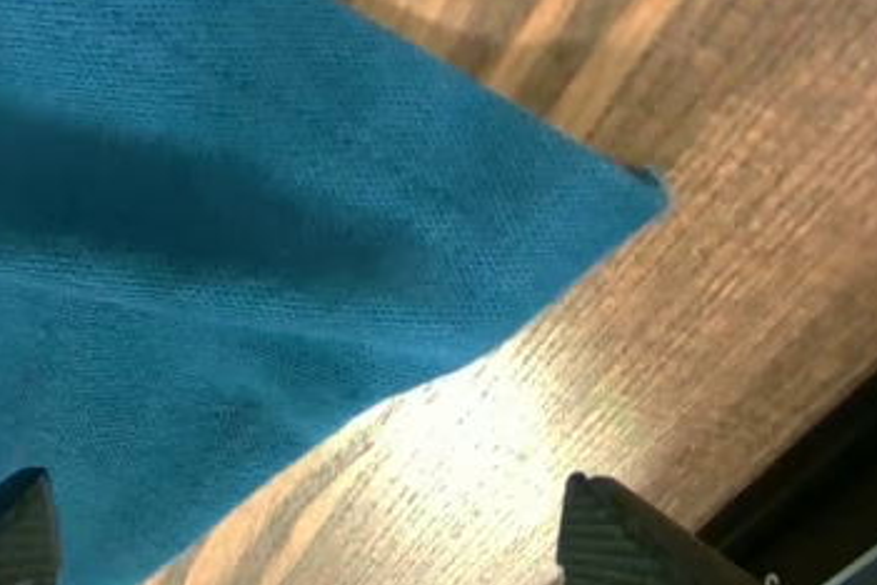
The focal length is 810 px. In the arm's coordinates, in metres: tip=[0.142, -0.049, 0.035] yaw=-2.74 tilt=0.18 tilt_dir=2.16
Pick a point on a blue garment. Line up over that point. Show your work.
Blue garment: at (16, 198)
Spot straight below the gripper: (319, 276)
Gap right in the image ≈ -0.047 m
Gap up in the image ≈ 0.013 m
Image right, in the arm's axes = (cos(yaw), sin(yaw)) = (cos(-2.74), sin(-2.74)) = (-0.920, -0.391)
Image up, in the arm's axes = (-sin(yaw), cos(yaw)) = (0.391, -0.920)
Move = gap right · image right + gap up · image up = -0.047 · (-0.920, -0.391) + 0.013 · (0.391, -0.920) = (0.048, 0.006) m
Target = tip + move = (0.142, -0.049) + (0.048, 0.006) = (0.190, -0.043) m
Length of the move = √(0.048² + 0.006²) = 0.048 m
Lined up already (within 0.02 m)? 0.048 ≥ 0.02, so no
